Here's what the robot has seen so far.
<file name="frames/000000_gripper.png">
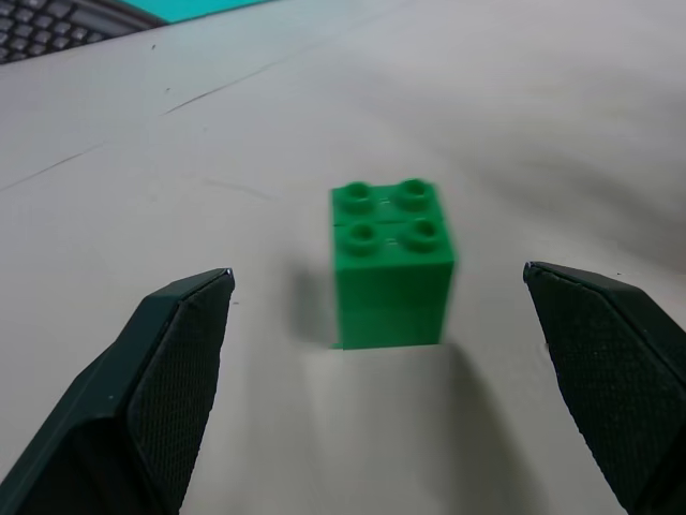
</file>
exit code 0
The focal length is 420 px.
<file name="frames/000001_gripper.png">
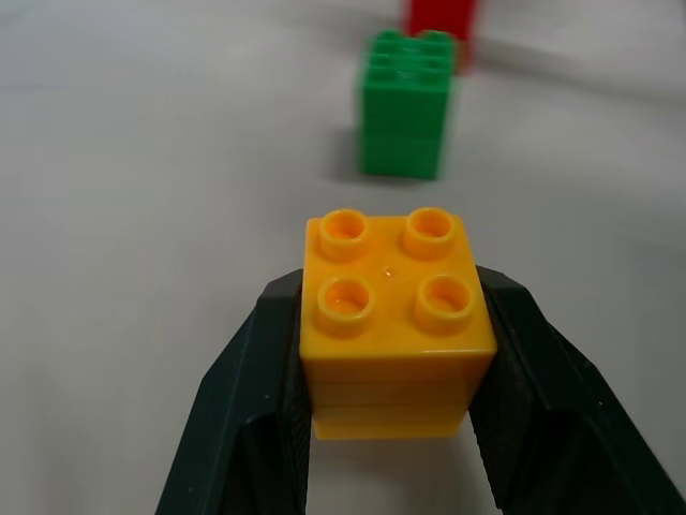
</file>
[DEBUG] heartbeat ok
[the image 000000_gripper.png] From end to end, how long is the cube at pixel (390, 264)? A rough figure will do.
roughly 46 millimeters
